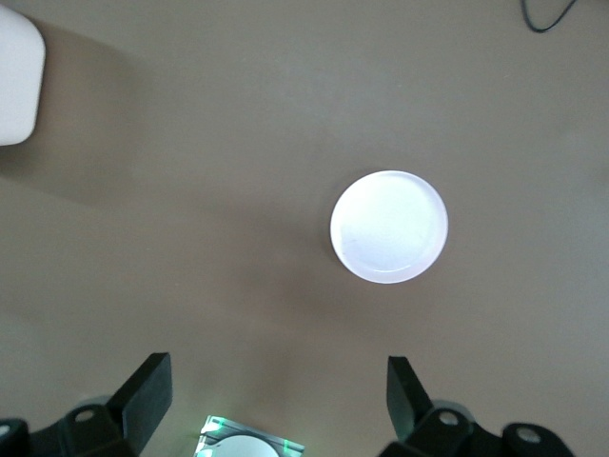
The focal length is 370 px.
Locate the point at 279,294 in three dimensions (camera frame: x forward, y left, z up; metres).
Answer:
(0.647, 0.049, -0.113)

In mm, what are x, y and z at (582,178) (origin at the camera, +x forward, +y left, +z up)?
(581, -440, 82)

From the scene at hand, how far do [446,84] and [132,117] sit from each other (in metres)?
0.50

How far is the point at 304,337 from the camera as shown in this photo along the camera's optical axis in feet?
2.18

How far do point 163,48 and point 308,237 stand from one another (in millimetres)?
375

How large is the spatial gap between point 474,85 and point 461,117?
50mm

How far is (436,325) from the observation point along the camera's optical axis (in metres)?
0.65

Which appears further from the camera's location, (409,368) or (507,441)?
(409,368)

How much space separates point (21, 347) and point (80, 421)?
78.0 cm

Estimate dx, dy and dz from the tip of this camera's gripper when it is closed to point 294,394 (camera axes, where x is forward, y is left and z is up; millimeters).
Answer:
(527, 13, -250)

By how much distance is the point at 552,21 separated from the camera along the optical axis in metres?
0.54

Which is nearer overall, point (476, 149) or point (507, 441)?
point (507, 441)

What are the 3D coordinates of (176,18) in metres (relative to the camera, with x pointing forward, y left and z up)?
(0.556, 0.199, 0.322)

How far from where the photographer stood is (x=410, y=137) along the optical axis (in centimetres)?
57.9

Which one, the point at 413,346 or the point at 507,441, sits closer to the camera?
the point at 507,441

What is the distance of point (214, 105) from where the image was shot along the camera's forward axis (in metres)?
0.58

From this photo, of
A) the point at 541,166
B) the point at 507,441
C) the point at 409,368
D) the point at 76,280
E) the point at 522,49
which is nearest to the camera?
the point at 507,441

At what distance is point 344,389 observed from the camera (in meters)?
0.68

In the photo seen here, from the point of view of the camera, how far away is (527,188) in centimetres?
58.8

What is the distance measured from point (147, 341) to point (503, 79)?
2.450 feet

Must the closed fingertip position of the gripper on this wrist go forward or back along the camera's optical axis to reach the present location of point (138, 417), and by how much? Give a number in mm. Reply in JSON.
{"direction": "back", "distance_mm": 43}

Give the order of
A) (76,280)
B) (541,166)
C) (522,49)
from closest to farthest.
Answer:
(522,49), (541,166), (76,280)

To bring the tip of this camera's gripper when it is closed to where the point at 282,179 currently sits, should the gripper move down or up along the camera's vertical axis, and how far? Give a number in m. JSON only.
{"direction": "up", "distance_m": 0.142}

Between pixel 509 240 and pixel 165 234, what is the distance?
581 mm

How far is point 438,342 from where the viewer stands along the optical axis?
25.76 inches

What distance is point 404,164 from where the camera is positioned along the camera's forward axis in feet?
1.93

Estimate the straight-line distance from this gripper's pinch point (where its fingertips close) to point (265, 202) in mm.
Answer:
464
